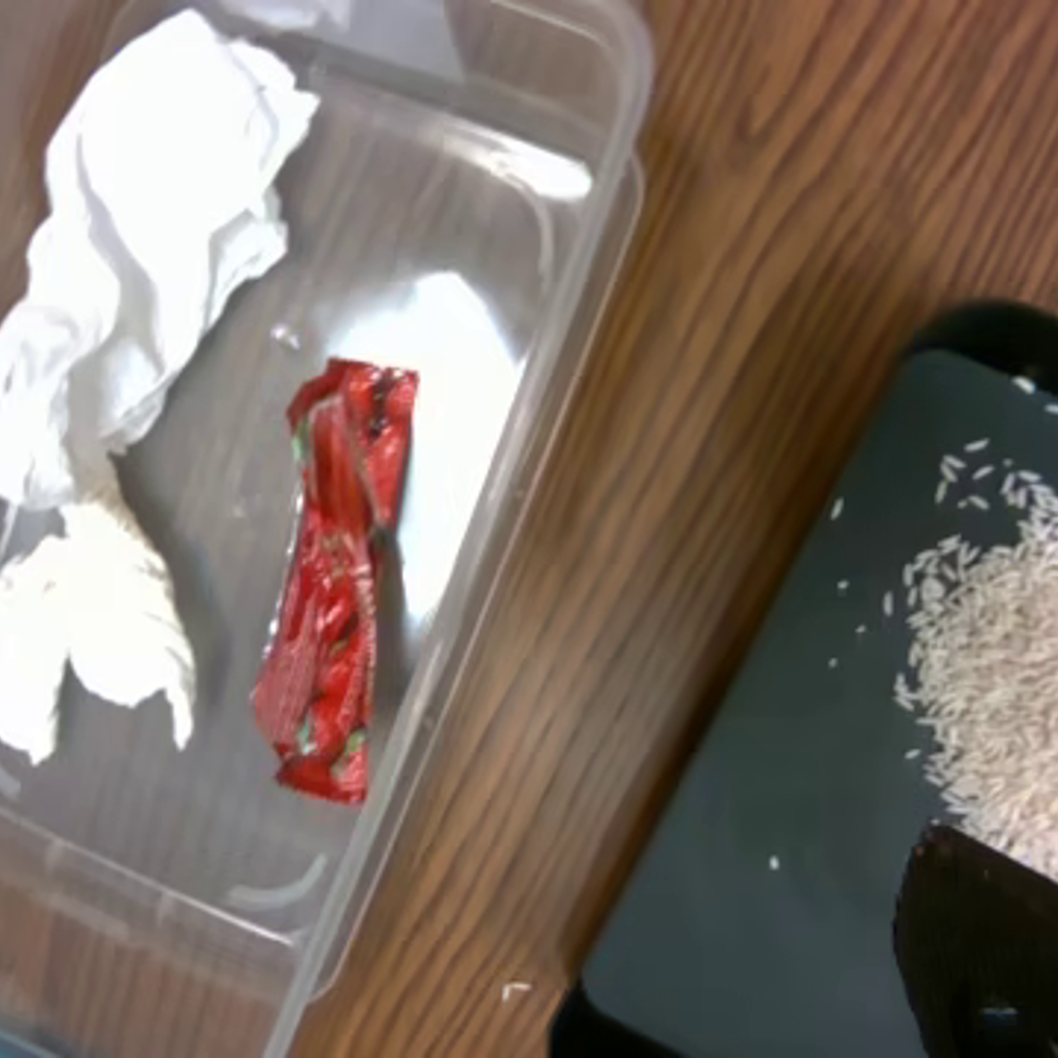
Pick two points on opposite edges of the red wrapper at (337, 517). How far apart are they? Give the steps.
Real size ≈ 13.4 cm
Opposite edges: (303, 792), (356, 366)
Size in pixels = √((356 − 303)² + (792 − 366)²) = 429 px
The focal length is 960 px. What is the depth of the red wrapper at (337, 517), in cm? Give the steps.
Distance = focal length × real size ÷ size in pixels = 960 × 13.4 ÷ 429 = 30.0 cm
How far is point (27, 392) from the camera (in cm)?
29.0
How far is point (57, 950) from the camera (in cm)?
36.9
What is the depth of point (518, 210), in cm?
31.1
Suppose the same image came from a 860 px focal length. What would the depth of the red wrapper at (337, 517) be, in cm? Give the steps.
Distance = focal length × real size ÷ size in pixels = 860 × 13.4 ÷ 429 = 26.9 cm
